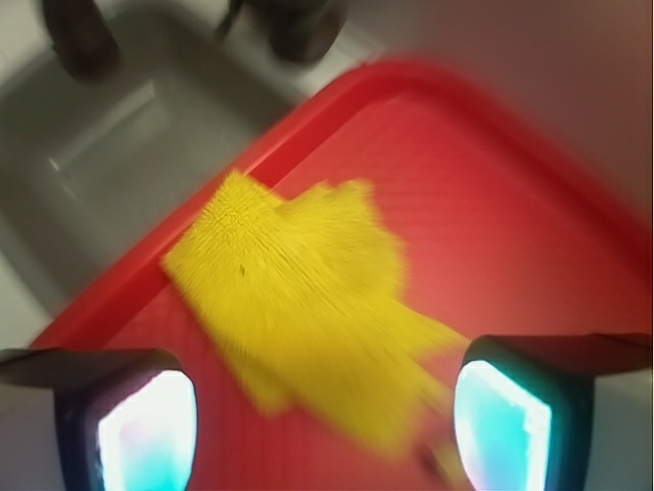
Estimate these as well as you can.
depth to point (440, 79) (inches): 9.0
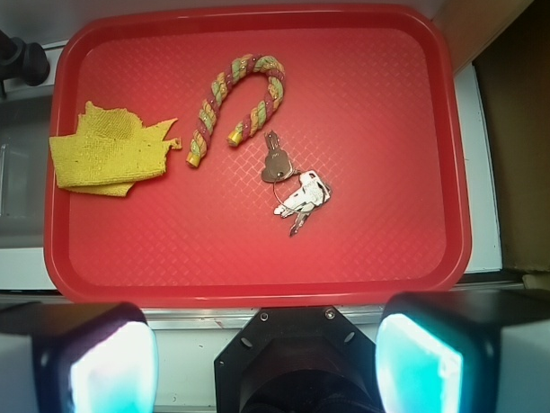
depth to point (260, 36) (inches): 13.2
